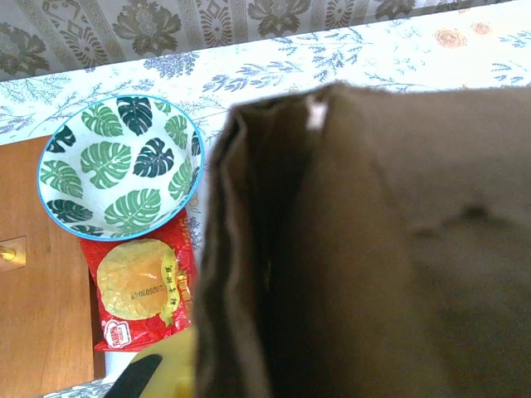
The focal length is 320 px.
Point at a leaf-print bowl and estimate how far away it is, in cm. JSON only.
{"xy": [120, 167], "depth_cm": 28.6}
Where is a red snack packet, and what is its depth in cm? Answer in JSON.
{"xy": [126, 335], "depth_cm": 22.4}
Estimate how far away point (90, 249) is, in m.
0.246
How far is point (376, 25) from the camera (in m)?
0.369
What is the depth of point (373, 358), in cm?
6.2
